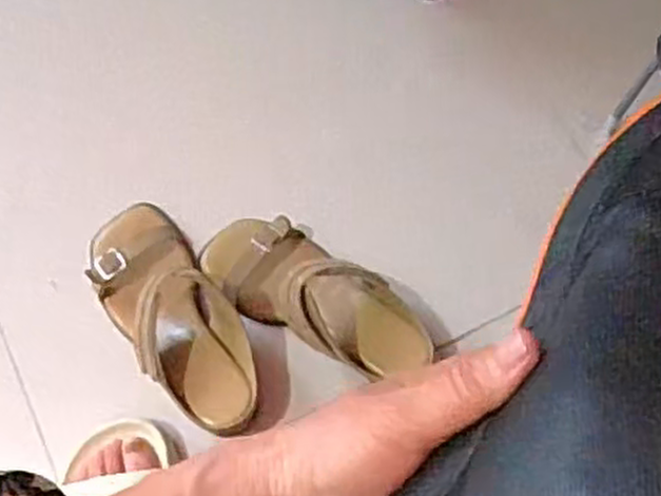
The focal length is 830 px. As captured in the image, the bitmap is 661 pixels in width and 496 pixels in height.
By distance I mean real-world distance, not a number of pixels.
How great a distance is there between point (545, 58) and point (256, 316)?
477 mm

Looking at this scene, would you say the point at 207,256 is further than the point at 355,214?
No

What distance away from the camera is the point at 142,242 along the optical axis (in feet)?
2.600

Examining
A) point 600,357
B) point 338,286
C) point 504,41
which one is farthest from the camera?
point 504,41

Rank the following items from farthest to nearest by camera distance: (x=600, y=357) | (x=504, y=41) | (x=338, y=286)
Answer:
1. (x=504, y=41)
2. (x=338, y=286)
3. (x=600, y=357)

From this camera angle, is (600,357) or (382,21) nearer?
(600,357)

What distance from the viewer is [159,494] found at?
29.0 cm

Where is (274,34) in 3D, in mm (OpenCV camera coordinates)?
(-69, -263, 1023)

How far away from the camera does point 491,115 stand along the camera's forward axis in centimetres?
102.3

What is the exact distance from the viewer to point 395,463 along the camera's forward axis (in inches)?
11.56

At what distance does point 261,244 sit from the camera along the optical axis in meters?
0.779

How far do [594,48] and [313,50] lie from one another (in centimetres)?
33.6

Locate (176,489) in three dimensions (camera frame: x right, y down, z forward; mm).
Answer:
(-54, 84, 292)

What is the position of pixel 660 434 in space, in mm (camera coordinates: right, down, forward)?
(107, 60, 267)

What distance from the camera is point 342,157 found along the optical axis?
3.465 ft

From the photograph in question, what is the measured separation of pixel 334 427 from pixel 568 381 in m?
0.083

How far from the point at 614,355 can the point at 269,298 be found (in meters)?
0.540

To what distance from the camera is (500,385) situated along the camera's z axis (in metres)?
0.286

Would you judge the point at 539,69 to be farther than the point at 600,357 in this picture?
Yes

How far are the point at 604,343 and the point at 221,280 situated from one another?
54.2 cm

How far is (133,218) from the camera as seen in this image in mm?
800

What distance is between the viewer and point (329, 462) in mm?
293

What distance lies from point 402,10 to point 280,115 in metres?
0.197
